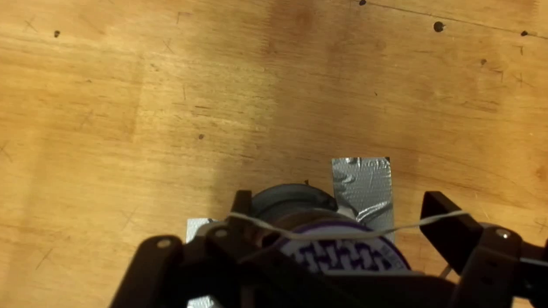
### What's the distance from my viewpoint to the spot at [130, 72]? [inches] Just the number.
10.2

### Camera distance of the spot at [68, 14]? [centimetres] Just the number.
26.1

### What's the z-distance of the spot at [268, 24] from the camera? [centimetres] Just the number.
26.7

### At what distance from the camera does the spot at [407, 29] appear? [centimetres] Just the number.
27.0

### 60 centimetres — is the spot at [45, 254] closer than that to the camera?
Yes.

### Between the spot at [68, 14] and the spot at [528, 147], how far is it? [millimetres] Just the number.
392

